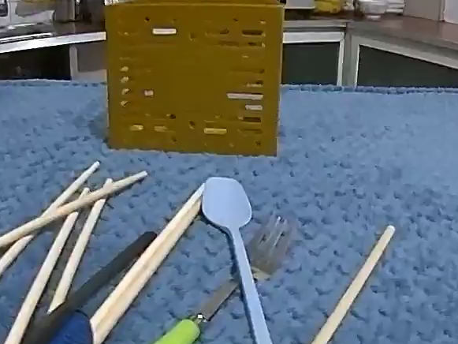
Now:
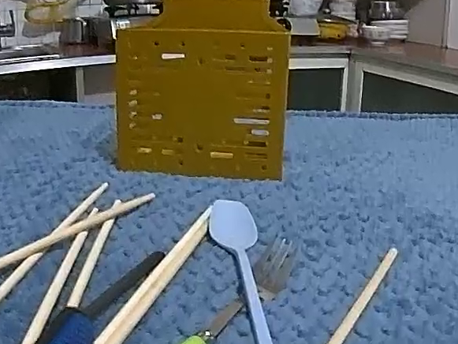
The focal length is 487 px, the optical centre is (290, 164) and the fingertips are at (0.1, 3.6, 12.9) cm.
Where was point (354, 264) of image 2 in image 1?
[350, 242]
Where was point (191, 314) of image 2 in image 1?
[183, 296]
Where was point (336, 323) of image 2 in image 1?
[332, 304]
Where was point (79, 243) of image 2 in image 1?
[69, 224]
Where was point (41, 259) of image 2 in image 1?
[31, 242]
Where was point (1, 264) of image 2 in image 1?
out of view
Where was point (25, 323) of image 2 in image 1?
[15, 308]
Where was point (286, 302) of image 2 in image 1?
[281, 283]
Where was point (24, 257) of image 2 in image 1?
[14, 240]
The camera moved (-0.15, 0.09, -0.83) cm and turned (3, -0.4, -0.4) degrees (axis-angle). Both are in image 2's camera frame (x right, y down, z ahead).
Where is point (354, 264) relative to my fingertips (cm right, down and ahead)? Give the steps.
Match in image 1: (350, 242)
Lens distortion: small
Without the rotation = (350, 242) rotated by (-3, 0.4, 0.4) degrees = (353, 269)
Shift in y = 269 − 264 = 5 px, too small to triangulate
Depth by eye ≈ 30.4 cm
Right of the camera = (x − centre x) × depth ÷ focal length = (354 − 290) × 30.4 ÷ 487 = 4.0 cm
Down from the camera = (y − centre y) × depth ÷ focal length = (264 − 164) × 30.4 ÷ 487 = 6.2 cm
From the fingertips = (right, down, depth) − fingertips = (4.0, 6.2, 30.4) − (0.1, 3.6, 12.9) = (3.9, 2.6, 17.5) cm
Would the fingertips close on that exact spot? no
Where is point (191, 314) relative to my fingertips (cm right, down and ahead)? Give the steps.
Match in image 1: (183, 296)
Lens distortion: small
Without the rotation = (183, 296) rotated by (-3, 0.4, 0.4) degrees = (184, 323)
Shift in y = 323 − 314 = 9 px, too small to triangulate
Depth by eye ≈ 24.5 cm
Right of the camera ≈ -5.3 cm
Down from the camera ≈ 7.9 cm
From the fingertips = (right, down, depth) − fingertips = (-5.3, 7.9, 24.5) − (0.1, 3.6, 12.9) = (-5.4, 4.3, 11.6) cm
Would the fingertips close on that exact spot? no
